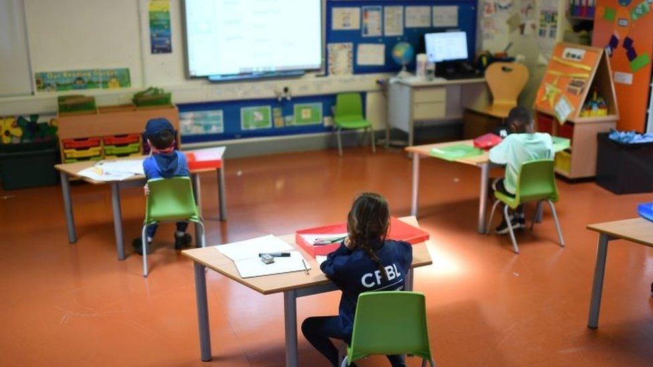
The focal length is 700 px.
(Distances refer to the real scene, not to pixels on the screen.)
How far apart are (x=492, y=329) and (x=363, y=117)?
4.59 m

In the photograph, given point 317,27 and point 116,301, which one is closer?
point 116,301

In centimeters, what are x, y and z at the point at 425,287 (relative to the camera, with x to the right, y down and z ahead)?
(65, 68, 454)

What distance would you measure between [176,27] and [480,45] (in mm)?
3649

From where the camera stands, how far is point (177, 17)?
7188 millimetres

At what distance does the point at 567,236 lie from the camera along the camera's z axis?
5.40 m

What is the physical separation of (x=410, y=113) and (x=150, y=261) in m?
3.74

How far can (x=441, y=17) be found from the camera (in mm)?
8289

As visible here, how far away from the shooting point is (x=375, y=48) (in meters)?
8.11

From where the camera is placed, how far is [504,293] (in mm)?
4449

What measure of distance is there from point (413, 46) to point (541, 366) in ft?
17.3

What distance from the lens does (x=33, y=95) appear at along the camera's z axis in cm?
686

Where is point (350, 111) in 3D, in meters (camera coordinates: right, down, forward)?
(0.28, -0.83, 8.11)

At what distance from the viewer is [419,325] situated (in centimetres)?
279

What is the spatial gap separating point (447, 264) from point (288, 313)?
2028 mm

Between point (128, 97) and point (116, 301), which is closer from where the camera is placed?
point (116, 301)

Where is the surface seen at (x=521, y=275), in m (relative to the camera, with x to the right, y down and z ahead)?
(1.32, 0.63, 4.73)

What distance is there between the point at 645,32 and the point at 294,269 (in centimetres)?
464

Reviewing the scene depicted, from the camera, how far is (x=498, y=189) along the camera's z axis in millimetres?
5375

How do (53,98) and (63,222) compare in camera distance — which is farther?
(53,98)

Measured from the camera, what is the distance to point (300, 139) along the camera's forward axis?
8.09 meters

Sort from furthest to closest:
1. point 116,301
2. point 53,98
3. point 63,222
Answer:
point 53,98
point 63,222
point 116,301

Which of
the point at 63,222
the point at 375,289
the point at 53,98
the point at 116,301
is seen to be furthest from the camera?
the point at 53,98
